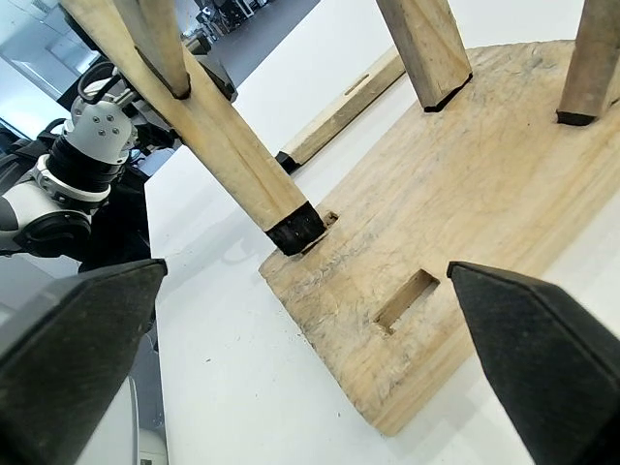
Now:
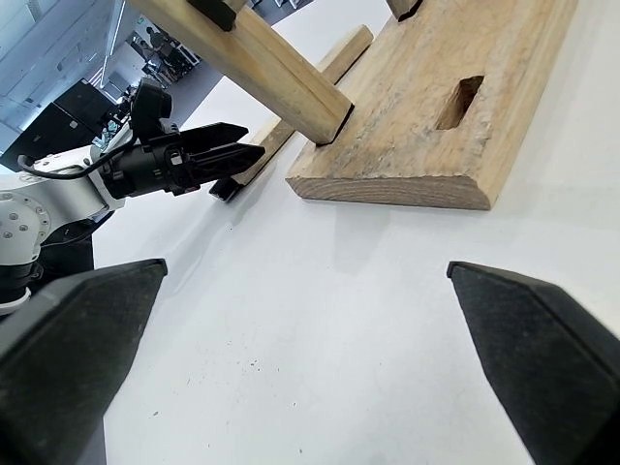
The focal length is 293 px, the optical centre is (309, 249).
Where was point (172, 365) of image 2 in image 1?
[225, 323]
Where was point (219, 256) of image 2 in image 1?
hidden
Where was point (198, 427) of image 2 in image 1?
[247, 380]
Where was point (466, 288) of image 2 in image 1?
on the gripper
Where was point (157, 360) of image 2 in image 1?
[210, 316]
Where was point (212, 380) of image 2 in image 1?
[261, 343]
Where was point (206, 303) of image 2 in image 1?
[257, 273]
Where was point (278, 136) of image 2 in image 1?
[339, 118]
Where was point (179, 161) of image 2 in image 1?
hidden
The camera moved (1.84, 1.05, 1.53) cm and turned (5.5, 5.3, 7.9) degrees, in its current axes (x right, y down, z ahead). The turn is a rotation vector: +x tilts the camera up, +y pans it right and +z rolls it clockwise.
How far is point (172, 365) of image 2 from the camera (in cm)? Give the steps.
In image 1: (225, 323)
Lens distortion: small
With the camera's turn undone = (225, 323) rotated by (-5.5, -5.3, -7.9) degrees = (205, 370)
Shift in x = 205 - 172 = 33 px
Pixels from centre = 205 - 309 = -104 px
Depth = (focal length * move right - pixels from centre * move ahead) / shift = (293 * 1.84 - (-104) * 1.53) / 33 = (539.12 - (-159.12)) / 33 = 698.24 / 33 = 21.2 cm
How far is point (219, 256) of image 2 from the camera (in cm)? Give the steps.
In image 1: hidden, so can't triangulate
Estimated depth: about 26.8 cm
